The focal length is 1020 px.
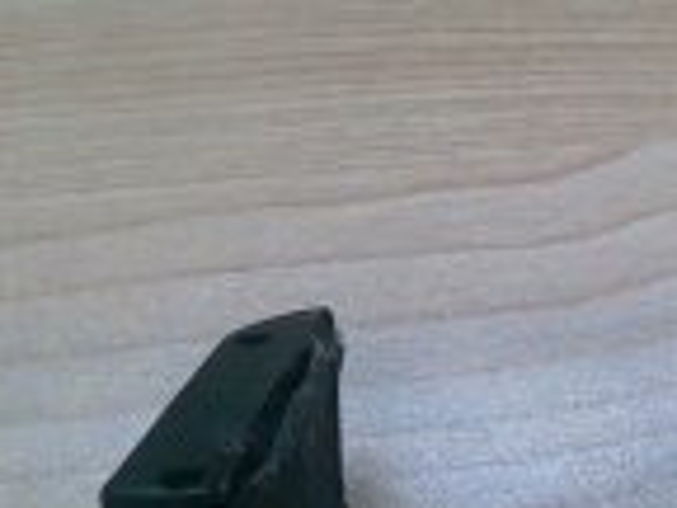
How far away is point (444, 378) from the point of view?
0.115 meters

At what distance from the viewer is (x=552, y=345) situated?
0.115 metres

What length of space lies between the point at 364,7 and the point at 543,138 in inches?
1.39

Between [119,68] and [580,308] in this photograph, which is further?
[119,68]

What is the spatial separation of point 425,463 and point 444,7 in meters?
0.070

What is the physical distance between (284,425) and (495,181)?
0.060 m

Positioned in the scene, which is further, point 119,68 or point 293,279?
point 119,68

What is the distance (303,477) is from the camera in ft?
0.268

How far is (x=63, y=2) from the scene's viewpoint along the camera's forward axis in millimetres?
159

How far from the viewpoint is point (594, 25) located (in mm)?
143

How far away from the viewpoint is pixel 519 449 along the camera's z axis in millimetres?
108

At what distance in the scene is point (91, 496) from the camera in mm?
113

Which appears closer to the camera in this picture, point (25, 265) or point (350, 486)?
point (350, 486)

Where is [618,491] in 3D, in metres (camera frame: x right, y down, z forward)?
(0.030, 0.025, 0.104)

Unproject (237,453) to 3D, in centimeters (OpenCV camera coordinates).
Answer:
(-0.7, 1.4, 7.1)

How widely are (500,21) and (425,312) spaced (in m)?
0.049

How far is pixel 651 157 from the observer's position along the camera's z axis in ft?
0.421

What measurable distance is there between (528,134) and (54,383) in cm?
6.6

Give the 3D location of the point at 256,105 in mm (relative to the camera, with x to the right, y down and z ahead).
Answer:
(-10, -20, 142)

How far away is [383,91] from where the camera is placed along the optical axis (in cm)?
14.1
